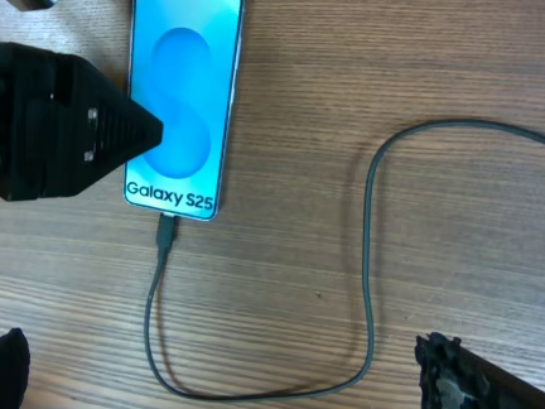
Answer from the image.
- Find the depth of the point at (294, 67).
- 25.4 centimeters
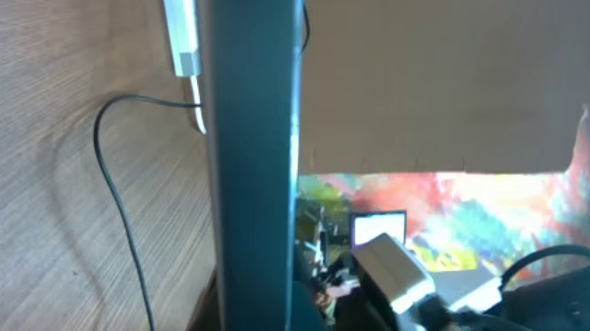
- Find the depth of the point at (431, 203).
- 269.7 centimeters
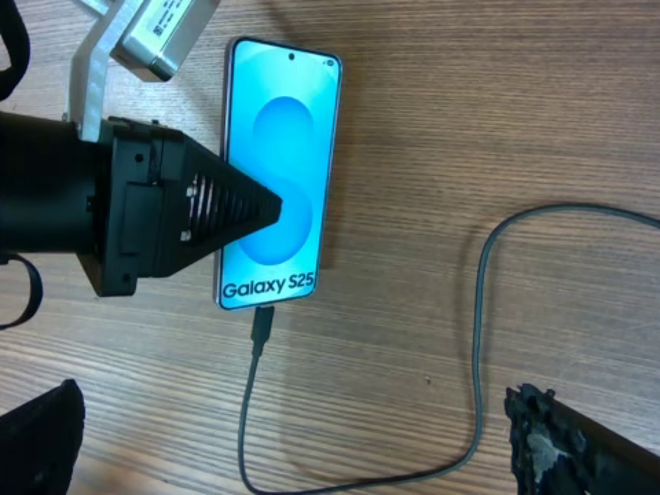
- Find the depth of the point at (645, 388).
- 28.1 centimeters
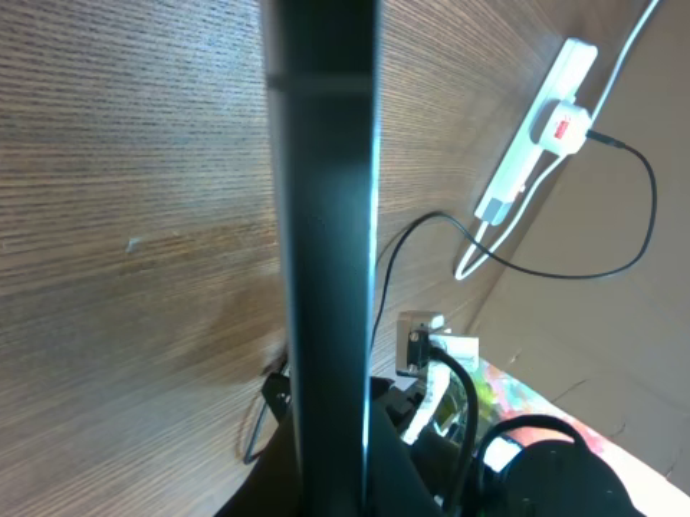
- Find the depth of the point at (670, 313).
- 78.6 centimeters
